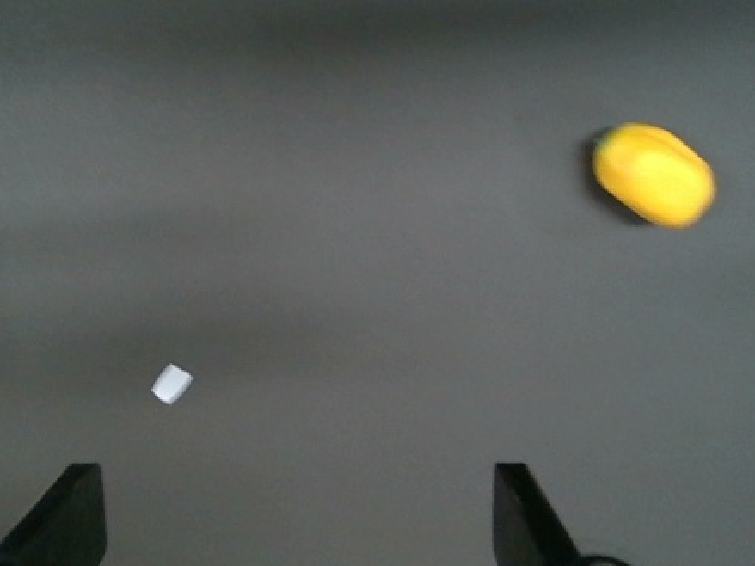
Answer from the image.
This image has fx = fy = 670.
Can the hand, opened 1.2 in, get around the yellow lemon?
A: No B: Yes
A
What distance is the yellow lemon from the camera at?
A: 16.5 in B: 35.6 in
A
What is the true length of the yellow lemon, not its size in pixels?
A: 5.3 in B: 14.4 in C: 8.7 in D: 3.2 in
D
